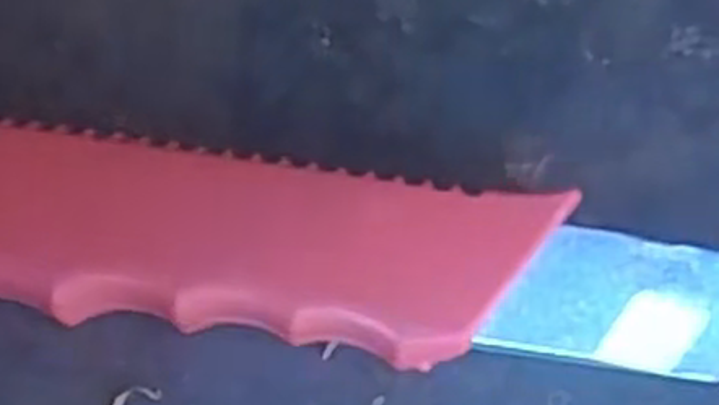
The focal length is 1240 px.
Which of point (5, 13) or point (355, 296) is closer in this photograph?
point (355, 296)

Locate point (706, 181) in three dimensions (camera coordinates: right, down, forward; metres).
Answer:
(0.055, -0.003, 0.201)

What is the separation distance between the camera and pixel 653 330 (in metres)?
0.181

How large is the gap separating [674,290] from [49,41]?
10.7 cm

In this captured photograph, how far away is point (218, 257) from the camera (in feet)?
0.573

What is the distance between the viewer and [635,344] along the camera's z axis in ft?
0.592

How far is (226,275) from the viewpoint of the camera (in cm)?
17.4

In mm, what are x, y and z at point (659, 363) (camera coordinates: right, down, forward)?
(43, 23, 181)

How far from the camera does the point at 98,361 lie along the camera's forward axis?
0.186 meters

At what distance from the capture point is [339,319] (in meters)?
0.176

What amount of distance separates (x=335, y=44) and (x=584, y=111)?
4.2 centimetres

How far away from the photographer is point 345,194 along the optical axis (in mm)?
180

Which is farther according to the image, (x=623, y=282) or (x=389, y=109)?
(x=389, y=109)

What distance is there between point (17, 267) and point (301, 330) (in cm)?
4.2

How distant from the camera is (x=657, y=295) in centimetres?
18.2

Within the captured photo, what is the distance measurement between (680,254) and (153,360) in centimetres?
8.0

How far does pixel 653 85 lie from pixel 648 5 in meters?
0.015

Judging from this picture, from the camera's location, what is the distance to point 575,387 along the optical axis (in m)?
0.188

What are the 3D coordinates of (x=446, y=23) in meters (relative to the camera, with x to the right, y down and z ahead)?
(0.014, -0.030, 0.209)

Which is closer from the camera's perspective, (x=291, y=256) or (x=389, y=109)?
(x=291, y=256)

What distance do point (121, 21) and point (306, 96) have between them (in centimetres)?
3.3
